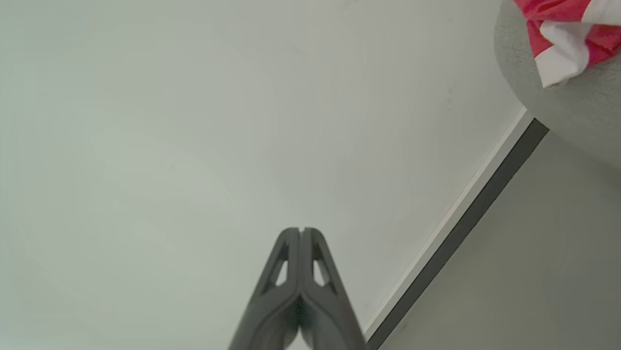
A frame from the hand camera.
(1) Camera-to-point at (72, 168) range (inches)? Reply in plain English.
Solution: From where the picture was taken, the point at (72, 168) is about 25.5 inches away.
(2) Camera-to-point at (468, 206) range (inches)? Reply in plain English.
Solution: From where the picture was taken, the point at (468, 206) is about 29.0 inches away.
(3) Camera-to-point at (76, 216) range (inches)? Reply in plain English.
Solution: From where the picture was taken, the point at (76, 216) is about 27.0 inches away.
